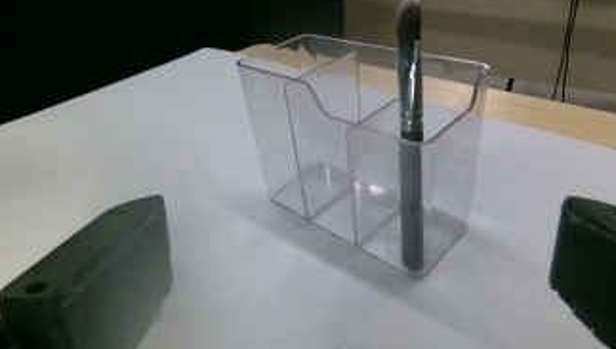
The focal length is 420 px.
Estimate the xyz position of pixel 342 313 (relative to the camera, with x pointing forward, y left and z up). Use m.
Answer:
(0.209, -0.017, -0.071)

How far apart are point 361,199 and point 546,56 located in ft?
4.337

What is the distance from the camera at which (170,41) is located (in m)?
0.909

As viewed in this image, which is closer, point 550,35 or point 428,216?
point 428,216

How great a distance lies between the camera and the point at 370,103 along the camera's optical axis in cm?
26.2

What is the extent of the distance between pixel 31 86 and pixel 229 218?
64.7 centimetres

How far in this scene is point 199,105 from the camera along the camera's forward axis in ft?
1.478

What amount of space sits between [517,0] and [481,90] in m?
1.287

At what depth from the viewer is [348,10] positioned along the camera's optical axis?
1689mm

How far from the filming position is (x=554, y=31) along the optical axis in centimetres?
121.2

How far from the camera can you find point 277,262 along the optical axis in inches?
9.63

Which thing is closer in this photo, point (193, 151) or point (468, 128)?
point (468, 128)

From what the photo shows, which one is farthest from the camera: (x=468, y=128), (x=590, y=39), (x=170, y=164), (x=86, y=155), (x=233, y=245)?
(x=590, y=39)

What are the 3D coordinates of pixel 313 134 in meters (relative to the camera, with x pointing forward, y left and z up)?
(0.218, -0.003, 0.021)

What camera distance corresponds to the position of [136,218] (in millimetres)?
79

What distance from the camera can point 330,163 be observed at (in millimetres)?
219

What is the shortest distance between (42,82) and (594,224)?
870 millimetres

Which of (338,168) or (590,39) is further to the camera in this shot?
(590,39)

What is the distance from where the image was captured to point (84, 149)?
40.0 cm

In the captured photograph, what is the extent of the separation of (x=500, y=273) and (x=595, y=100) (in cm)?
133.2

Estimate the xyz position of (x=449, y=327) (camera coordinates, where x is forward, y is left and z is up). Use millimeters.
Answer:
(193, -67, -73)

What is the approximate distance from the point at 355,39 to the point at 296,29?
1.957ft

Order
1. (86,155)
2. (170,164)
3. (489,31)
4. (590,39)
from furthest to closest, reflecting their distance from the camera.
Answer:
1. (489,31)
2. (590,39)
3. (86,155)
4. (170,164)
